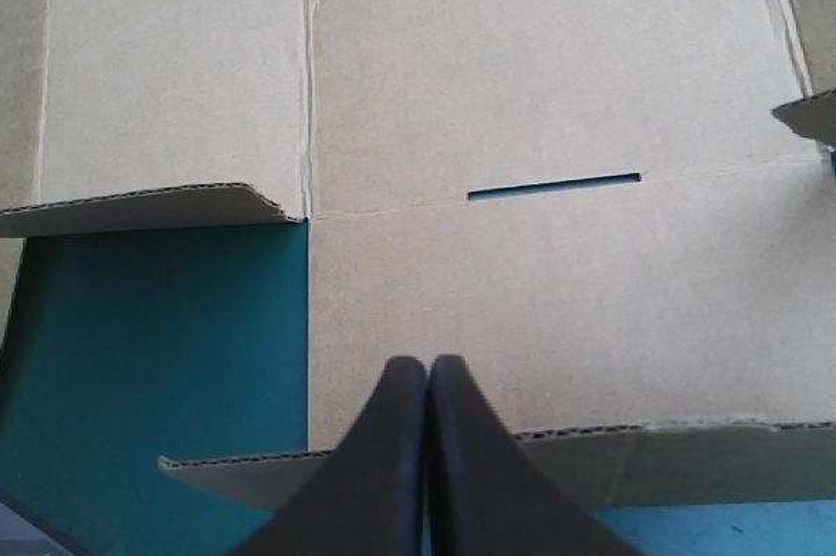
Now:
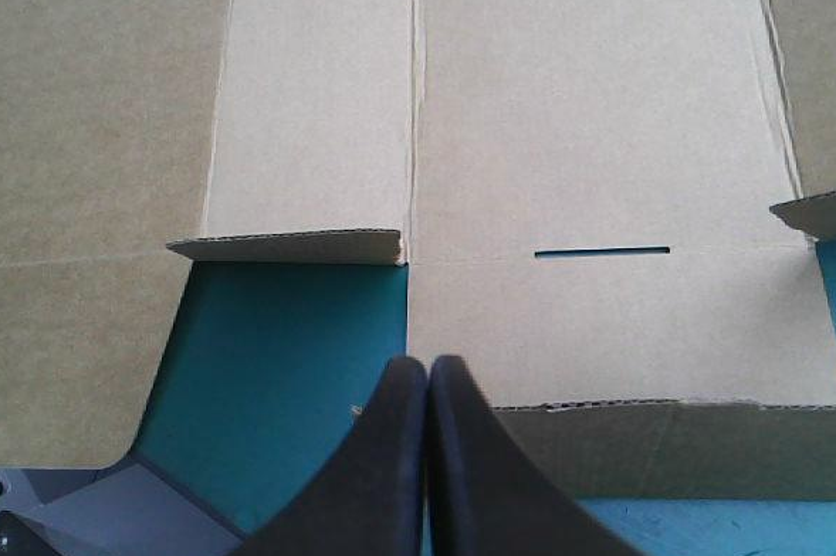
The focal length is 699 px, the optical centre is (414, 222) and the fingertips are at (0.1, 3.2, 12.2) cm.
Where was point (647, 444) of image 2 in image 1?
[606, 470]
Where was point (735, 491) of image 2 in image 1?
[736, 498]
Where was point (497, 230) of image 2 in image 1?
[419, 167]
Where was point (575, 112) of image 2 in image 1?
[514, 5]
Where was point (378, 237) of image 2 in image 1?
[240, 193]
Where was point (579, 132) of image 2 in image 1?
[520, 31]
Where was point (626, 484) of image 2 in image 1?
[591, 495]
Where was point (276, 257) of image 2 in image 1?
[129, 224]
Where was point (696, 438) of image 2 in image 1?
[674, 462]
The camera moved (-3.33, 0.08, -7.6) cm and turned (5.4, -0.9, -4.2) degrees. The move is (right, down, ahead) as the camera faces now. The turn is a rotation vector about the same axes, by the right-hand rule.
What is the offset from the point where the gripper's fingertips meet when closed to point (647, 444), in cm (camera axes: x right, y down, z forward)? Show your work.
In image 1: (606, 470)
Lens distortion: small
With the camera's turn undone = (606, 470) rotated by (-5.4, 0.9, 4.2) degrees = (604, 563)
Parallax in y = 563 - 444 = 119 px
Pixels from centre = 563 - 222 = 341 px
Depth = (focal length * move down - pixels from centre * move ahead) / parallax = (699 * 0.08 - 341 * (-7.6)) / 119 = (55.92 - (-2591.6)) / 119 = 2647.52 / 119 = 22.2 cm
Right of the camera = (x - centre x) * depth / focal length = (647 - 414) * 22.2 / 699 = 7.4 cm
Down from the camera = (y - centre y) * depth / focal length = (444 - 222) * 22.2 / 699 = 7.1 cm
Offset = (right, down, depth) - fingertips = (7.4, 7.1, 22.2) - (0.1, 3.2, 12.2) = (7.3, 3.9, 10.0) cm
If I closed now, would that point be between the fingertips? no
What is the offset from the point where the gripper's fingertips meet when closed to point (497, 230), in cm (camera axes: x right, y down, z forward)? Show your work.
In image 1: (419, 167)
Lens distortion: small
With the camera's turn undone = (419, 167) rotated by (-5.4, 0.9, 4.2) degrees = (432, 234)
Parallax in x = 432 - 497 = -65 px
Pixels from centre = 432 - 414 = 18 px
Depth = (focal length * move right - pixels from centre * move ahead) / parallax = (699 * (-3.33) - 18 * (-7.6)) / (-65) = (-2327.67 - (-136.8)) / (-65) = -2190.87 / (-65) = 33.7 cm
Right of the camera = (x - centre x) * depth / focal length = (497 - 414) * 33.7 / 699 = 4.0 cm
Down from the camera = (y - centre y) * depth / focal length = (230 - 222) * 33.7 / 699 = 0.4 cm
Offset = (right, down, depth) - fingertips = (4.0, 0.4, 33.7) - (0.1, 3.2, 12.2) = (3.9, -2.8, 21.5) cm
If I closed now, would that point be between the fingertips? no
